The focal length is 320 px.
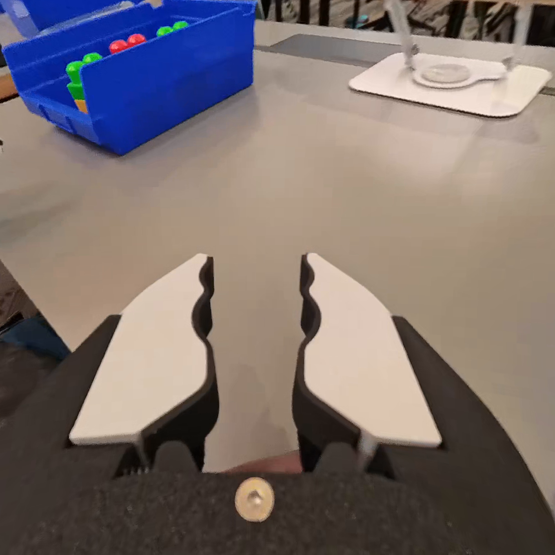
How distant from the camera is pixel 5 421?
0.897 ft

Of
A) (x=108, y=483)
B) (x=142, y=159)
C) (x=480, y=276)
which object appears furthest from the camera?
(x=142, y=159)

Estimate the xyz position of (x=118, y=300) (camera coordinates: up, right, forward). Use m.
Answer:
(-0.019, -0.127, 0.245)

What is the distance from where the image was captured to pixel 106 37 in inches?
19.12

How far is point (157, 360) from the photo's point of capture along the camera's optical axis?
0.076 meters

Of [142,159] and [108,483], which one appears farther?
[142,159]

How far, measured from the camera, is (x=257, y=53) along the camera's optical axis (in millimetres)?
631

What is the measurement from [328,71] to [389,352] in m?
0.581

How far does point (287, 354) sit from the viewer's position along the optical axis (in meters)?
0.208

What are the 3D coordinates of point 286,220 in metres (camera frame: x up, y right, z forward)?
(0.053, 0.007, 0.295)

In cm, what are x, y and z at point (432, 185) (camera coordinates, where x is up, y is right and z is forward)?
(8.8, 14.8, 31.5)

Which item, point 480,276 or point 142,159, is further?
point 142,159

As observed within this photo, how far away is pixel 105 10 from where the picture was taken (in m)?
0.719

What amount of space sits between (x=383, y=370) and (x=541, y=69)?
1.957 ft

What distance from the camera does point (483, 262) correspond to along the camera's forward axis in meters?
0.249

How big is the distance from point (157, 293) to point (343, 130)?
374 millimetres

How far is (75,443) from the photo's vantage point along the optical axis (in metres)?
0.058

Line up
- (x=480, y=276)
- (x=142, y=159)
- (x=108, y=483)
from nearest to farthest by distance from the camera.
(x=108, y=483), (x=480, y=276), (x=142, y=159)

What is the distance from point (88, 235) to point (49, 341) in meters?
0.152

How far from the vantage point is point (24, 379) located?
1.008 feet

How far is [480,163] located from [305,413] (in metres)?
0.359

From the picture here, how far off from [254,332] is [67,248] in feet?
0.675
